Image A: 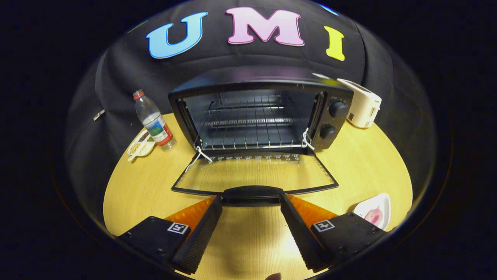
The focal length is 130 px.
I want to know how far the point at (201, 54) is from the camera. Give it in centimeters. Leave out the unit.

38.2

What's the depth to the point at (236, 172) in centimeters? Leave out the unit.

26.3

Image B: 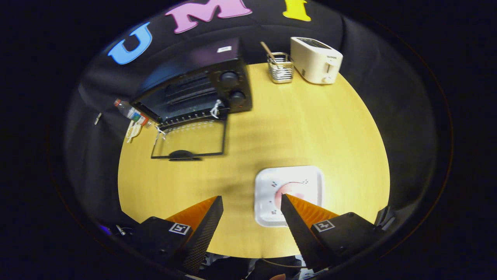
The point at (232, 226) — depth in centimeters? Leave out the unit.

25.7

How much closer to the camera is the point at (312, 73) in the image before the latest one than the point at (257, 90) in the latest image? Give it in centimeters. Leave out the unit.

14.1

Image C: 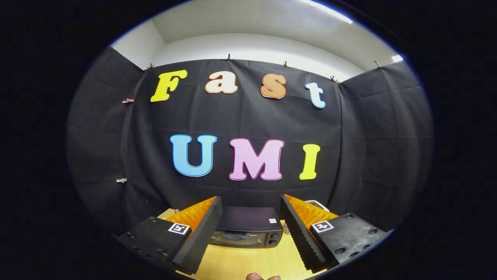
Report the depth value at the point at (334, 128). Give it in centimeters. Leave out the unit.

98.8

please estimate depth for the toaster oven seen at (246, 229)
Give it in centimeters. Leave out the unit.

40.0

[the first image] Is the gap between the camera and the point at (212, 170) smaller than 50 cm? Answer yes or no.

yes

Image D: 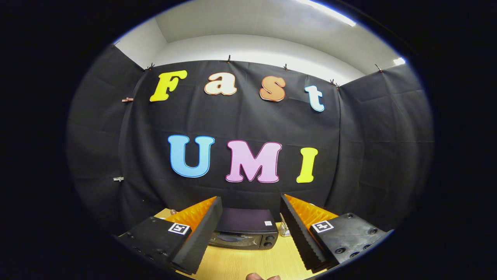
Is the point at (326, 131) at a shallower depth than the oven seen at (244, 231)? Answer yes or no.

no

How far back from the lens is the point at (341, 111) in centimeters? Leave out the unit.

105.7

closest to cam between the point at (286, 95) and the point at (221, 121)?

point at (221, 121)

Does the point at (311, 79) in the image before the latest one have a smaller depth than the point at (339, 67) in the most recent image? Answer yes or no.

yes

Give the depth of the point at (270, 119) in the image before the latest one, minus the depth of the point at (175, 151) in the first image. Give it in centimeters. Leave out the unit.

59.0

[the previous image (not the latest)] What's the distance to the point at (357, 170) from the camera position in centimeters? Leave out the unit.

75.6

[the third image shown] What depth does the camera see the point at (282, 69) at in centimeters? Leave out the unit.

103.3

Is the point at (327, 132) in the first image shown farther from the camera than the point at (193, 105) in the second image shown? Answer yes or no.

no

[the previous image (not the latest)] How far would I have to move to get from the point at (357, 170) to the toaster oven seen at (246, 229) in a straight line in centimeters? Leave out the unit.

95.6

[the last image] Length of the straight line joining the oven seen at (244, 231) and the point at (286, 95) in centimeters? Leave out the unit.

111.4

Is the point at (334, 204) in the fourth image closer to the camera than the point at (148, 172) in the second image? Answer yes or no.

no

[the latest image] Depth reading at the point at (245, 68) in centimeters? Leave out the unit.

95.5

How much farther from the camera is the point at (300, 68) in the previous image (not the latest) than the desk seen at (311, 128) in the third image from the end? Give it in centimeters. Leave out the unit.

80.9

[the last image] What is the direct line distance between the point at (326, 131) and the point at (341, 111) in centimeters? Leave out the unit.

38.7

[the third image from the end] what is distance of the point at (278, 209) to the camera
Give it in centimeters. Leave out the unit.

25.4

